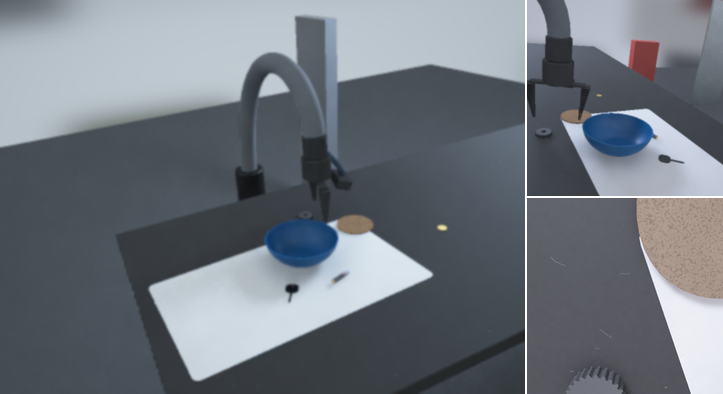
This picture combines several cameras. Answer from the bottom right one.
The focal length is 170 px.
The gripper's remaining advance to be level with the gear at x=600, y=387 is 2 cm.
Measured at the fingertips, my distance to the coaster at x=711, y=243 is 7 cm.
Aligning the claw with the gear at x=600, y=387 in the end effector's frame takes 2 cm to the left and 2 cm down.
